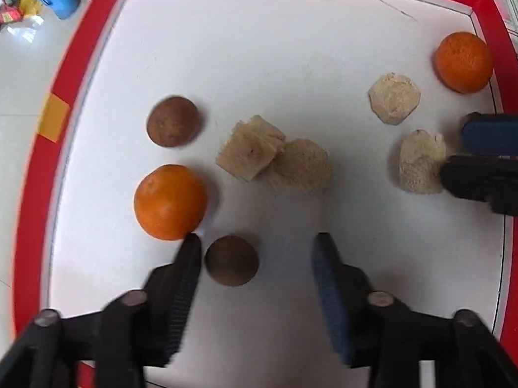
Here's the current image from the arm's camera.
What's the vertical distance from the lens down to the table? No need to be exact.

14 cm

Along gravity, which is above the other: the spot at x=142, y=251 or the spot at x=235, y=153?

the spot at x=235, y=153

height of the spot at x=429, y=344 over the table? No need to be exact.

6 cm

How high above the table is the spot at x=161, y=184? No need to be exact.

3 cm

